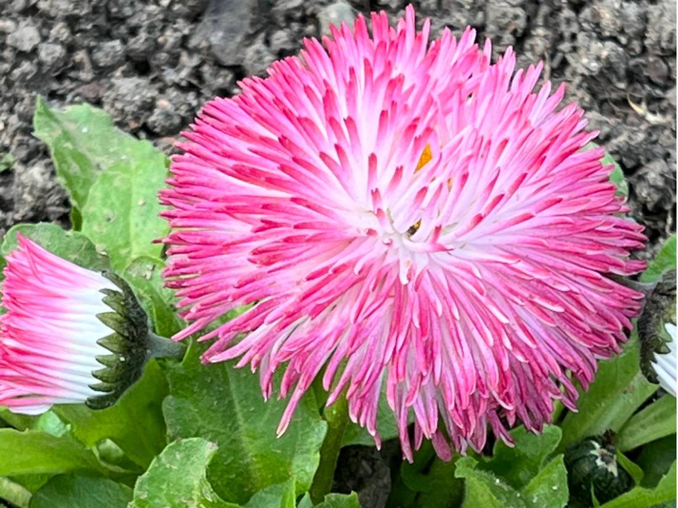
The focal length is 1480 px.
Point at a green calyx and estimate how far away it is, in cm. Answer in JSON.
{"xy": [126, 344], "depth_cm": 15.5}
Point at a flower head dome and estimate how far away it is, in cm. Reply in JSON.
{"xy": [404, 233], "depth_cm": 14.2}
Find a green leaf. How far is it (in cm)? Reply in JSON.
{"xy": [85, 146], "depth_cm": 20.5}
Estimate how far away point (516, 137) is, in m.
0.142
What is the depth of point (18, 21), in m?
0.231
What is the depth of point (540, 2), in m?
0.237
